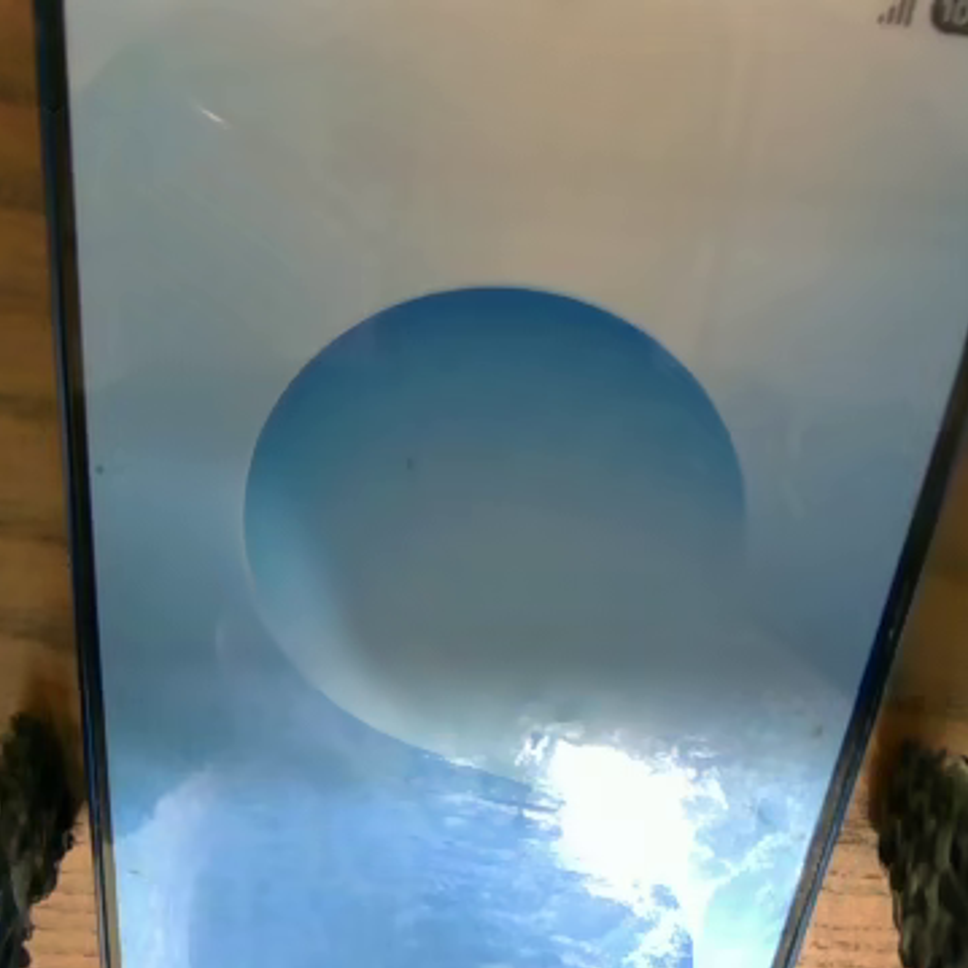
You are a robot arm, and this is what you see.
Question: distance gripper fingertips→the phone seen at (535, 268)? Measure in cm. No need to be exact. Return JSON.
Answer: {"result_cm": 6}

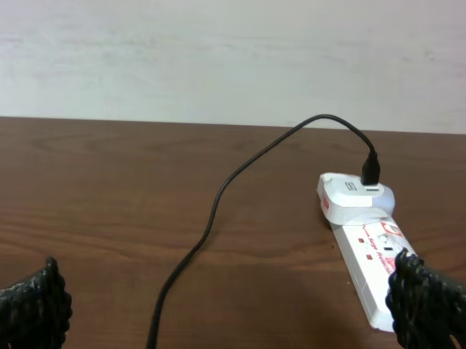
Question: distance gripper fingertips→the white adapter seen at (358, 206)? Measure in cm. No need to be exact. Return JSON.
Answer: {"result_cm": 27}

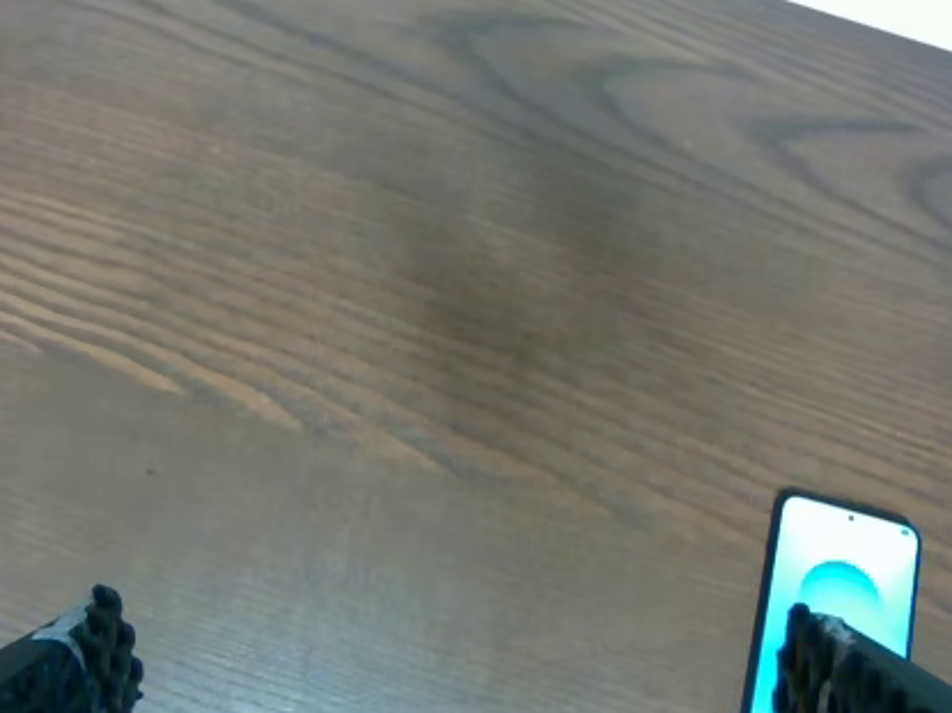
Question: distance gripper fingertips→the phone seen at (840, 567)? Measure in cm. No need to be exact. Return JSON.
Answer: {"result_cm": 34}

